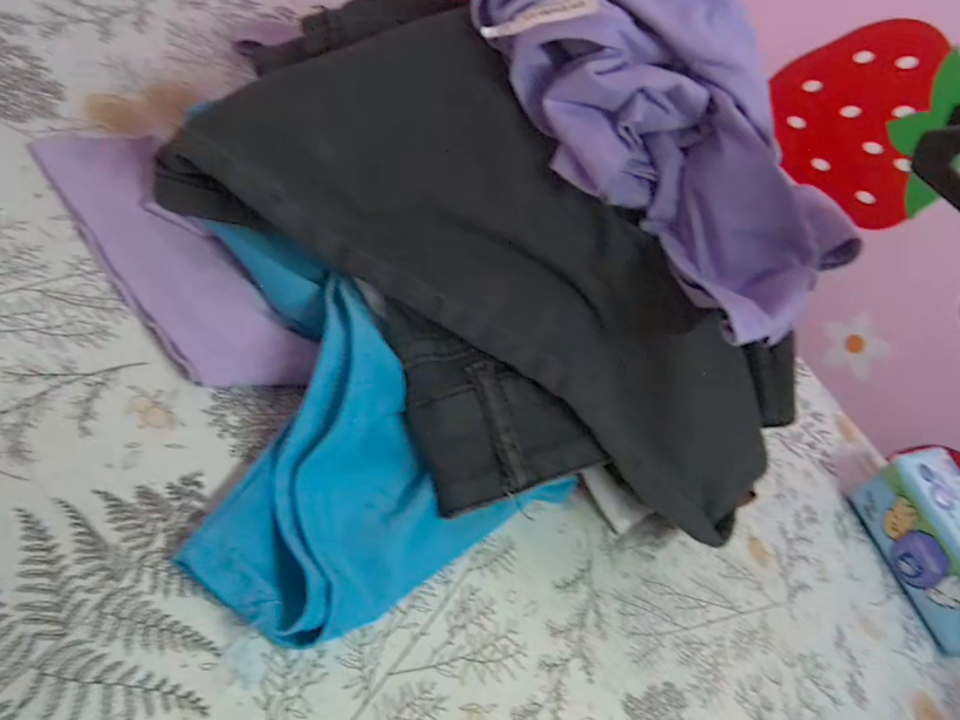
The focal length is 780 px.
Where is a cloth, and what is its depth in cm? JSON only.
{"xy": [609, 12], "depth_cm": 37.0}
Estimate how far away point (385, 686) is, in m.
0.310
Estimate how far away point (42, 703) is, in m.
0.243
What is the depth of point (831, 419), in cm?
69.3
